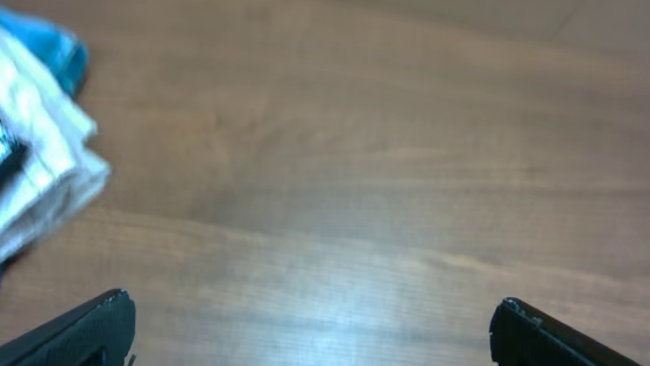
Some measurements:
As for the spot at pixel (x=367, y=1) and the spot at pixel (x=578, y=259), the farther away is the spot at pixel (x=367, y=1).
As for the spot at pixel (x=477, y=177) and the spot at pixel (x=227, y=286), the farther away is the spot at pixel (x=477, y=177).
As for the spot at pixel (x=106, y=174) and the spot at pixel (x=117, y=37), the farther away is the spot at pixel (x=117, y=37).
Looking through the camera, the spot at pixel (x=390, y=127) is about 17in away.
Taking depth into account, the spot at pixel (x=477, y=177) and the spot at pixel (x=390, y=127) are 4in apart.
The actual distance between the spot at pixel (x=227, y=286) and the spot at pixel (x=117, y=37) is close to 12in.
